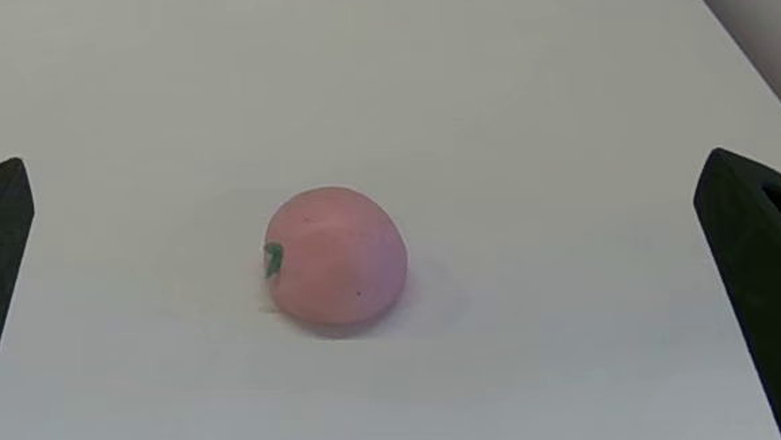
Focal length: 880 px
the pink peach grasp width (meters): 0.058
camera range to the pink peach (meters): 0.344
